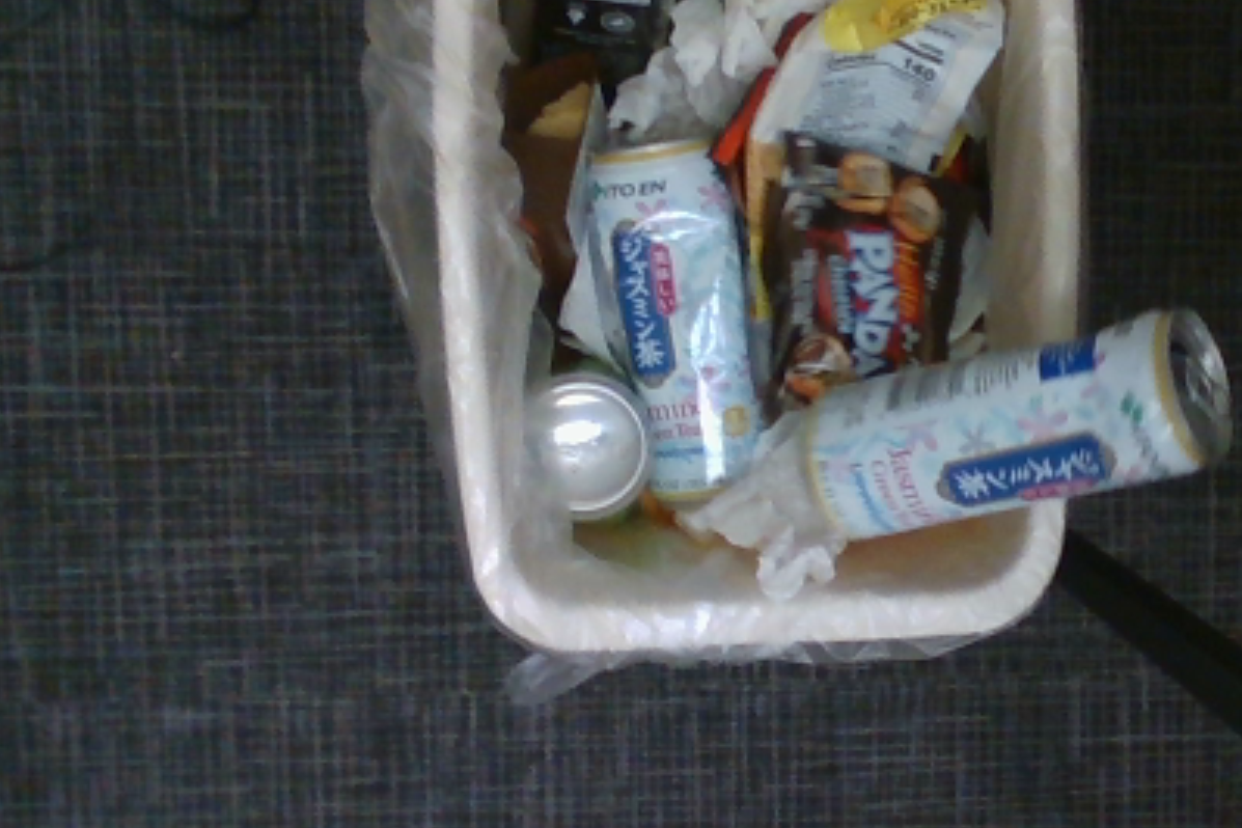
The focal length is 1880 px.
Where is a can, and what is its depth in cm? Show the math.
Location: (664, 216)
Endpoints: (655, 148), (699, 497)
Size in the image = sqrt((699 - 655)**2 + (497 - 148)**2) = 352 px
Real size ~ 13.8 cm
Depth = focal length * real size / size in the image = 1880 * 13.8 / 352 = 73.7 cm
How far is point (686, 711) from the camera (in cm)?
110.2
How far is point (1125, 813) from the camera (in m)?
1.146
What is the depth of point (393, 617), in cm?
108.0
